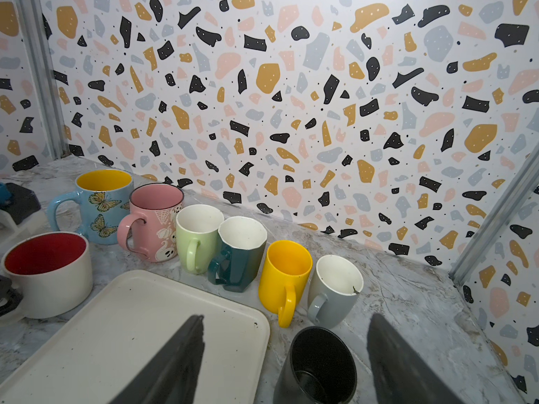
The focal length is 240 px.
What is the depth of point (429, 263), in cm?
68.1
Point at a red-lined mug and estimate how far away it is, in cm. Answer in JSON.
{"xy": [51, 274], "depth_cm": 29.9}
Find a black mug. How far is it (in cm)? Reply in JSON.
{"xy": [318, 365], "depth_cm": 32.1}
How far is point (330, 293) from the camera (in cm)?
36.0
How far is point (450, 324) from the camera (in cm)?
49.1
